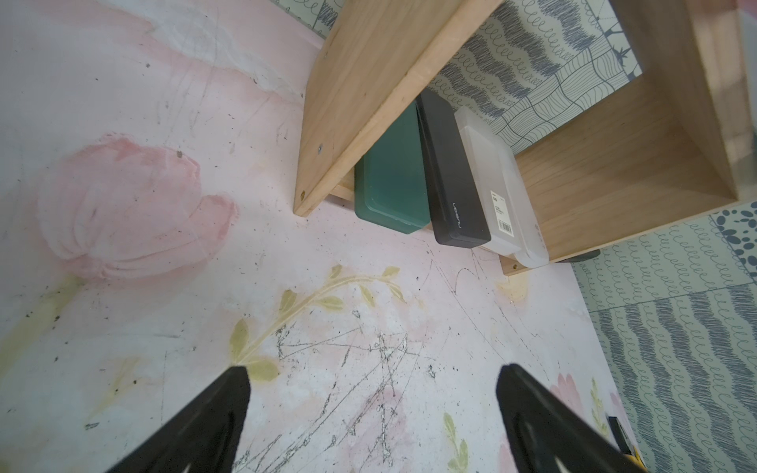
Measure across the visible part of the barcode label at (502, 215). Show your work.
Actual span ≈ 5.3 cm
Endpoints: (497, 194), (507, 233)
Span in pixels = sqrt((507 - 497)^2 + (233 - 194)^2) = 40 px
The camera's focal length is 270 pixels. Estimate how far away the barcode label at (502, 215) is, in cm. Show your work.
Depth = focal length * actual span / span in pixels = 270 * 5.3 / 40 = 35.8 cm
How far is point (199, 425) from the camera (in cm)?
7.1
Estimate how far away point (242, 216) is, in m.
0.236
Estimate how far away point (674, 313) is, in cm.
59.0
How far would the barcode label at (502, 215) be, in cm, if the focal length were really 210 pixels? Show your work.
Depth = focal length * actual span / span in pixels = 210 * 5.3 / 40 = 27.8 cm
